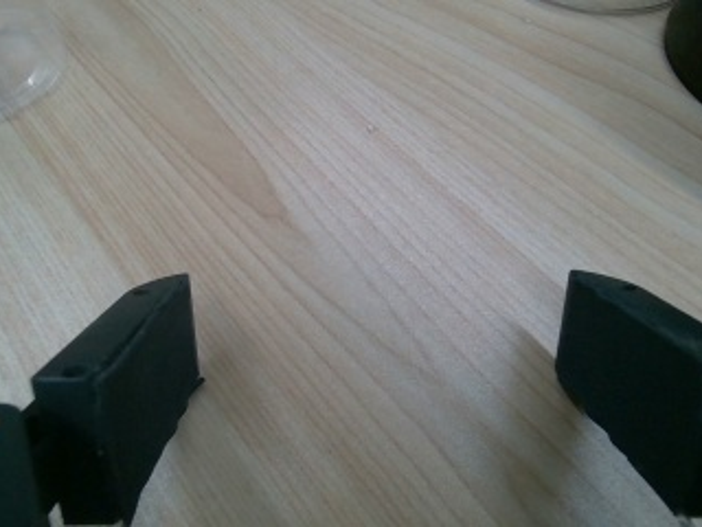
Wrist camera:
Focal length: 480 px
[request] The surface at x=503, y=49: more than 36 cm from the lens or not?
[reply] No
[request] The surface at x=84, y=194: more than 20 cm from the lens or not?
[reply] No
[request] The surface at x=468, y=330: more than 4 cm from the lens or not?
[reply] Yes
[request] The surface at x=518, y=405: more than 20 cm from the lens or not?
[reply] No
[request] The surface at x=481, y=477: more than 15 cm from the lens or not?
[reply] No
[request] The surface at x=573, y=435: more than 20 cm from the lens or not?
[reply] No
